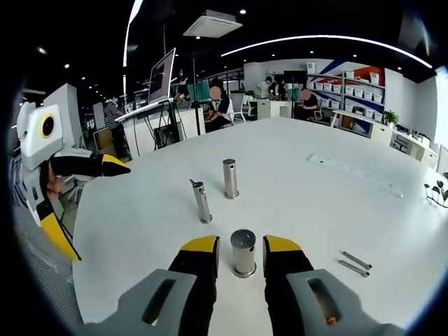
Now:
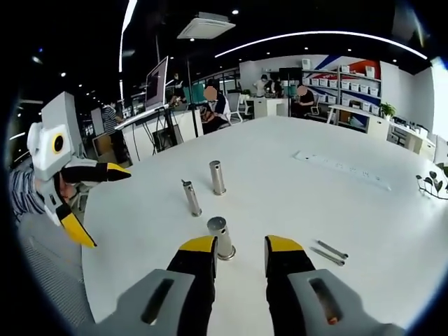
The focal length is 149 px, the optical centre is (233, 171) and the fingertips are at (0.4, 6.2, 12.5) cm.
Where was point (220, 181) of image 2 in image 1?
[234, 183]
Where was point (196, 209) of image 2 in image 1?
[206, 215]
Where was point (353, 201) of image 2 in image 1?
[370, 209]
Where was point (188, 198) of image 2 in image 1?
[198, 201]
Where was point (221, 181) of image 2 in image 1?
[234, 183]
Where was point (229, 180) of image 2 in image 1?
[240, 182]
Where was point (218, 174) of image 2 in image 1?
[232, 175]
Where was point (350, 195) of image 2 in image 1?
[366, 202]
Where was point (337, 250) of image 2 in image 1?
[361, 260]
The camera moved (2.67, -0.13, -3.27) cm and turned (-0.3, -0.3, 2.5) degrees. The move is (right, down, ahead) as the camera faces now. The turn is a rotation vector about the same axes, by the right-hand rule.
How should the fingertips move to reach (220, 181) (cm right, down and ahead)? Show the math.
In image 1: (234, 183)
Lens distortion: small
Corrected for the turn = (234, 183) rotated by (0.3, 0.3, -2.5) degrees = (235, 182)
Disparity in x = 235 - 220 = 15 px
Pixels from centre = 235 - 233 = 2 px
Depth = (focal length * move right - pixels from centre * move ahead) / disparity = (149 * 2.67 - 2 * (-3.27)) / 15 = (397.83 - (-6.54)) / 15 = 404.37 / 15 = 27.0 cm
Right of the camera = (x - centre x) * depth / focal length = (220 - 233) * 27.0 / 149 = -2.4 cm
Down from the camera = (y - centre y) * depth / focal length = (181 - 171) * 27.0 / 149 = 1.8 cm
Offset = (right, down, depth) - fingertips = (-2.4, 1.8, 27.0) - (0.4, 6.2, 12.5) = (-2.8, -4.4, 14.5) cm
Between the fingers? no
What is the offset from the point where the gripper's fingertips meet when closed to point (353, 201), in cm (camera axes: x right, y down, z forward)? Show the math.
In image 1: (370, 209)
Lens distortion: too large to triangulate
Depth: about 21.0 cm
Right of the camera: about 22.9 cm
Down from the camera: about 5.8 cm
Offset = (right, down, depth) - fingertips = (22.9, 5.8, 21.0) - (0.4, 6.2, 12.5) = (22.5, -0.4, 8.5) cm
Between the fingers? no
